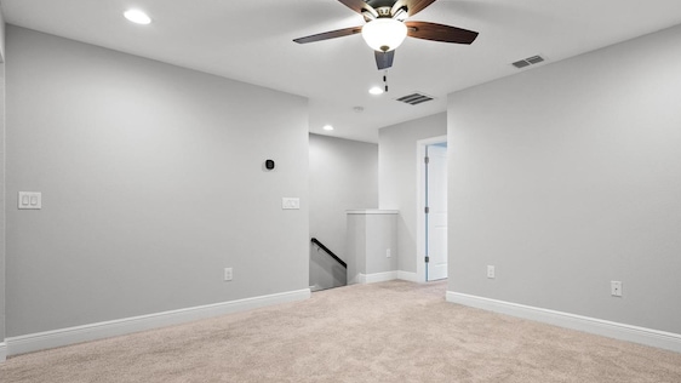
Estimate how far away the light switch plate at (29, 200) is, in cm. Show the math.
Opposite edges: (17, 200), (41, 200)
Real span ~ 18.7 cm
Apparent span = 41 - 17 = 24 px
Focal length ~ 360 px
Depth = focal length * real span / apparent span = 360 * 18.7 / 24 = 280.5 cm
